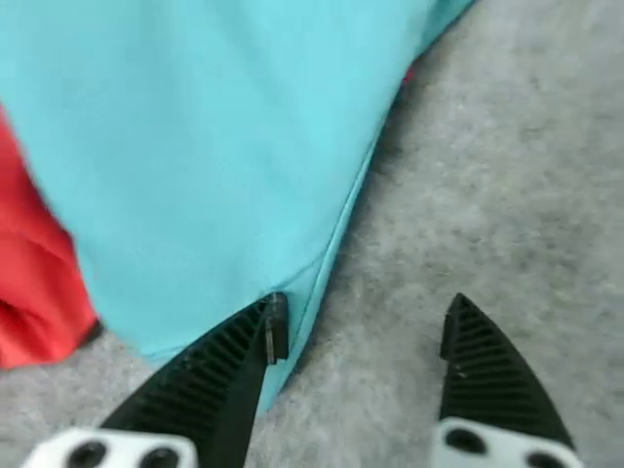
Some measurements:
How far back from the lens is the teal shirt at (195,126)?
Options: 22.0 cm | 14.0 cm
14.0 cm
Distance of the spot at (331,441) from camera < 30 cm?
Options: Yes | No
Yes
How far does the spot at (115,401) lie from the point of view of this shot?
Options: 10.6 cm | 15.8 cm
15.8 cm
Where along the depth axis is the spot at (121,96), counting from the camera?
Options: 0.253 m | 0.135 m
0.135 m
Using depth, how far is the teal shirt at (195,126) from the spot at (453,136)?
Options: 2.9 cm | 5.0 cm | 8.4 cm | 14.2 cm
8.4 cm
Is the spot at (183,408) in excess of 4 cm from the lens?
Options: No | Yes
Yes
